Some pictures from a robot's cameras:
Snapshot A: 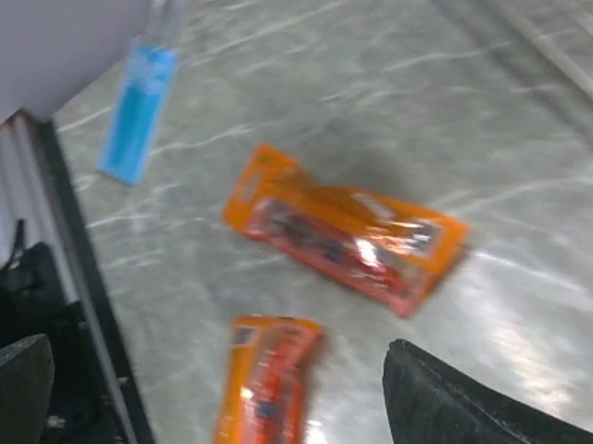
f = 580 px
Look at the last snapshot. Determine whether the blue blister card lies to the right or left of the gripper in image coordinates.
Left.
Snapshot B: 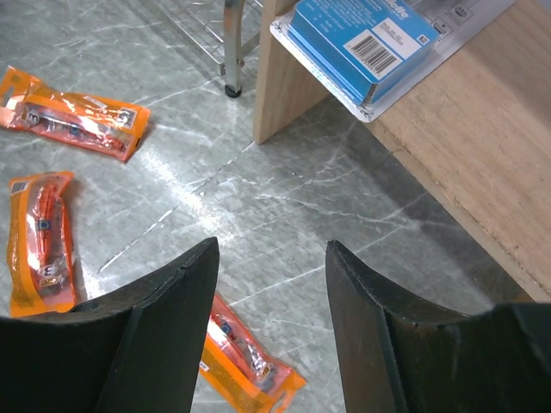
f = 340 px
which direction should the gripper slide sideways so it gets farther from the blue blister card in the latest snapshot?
Left.
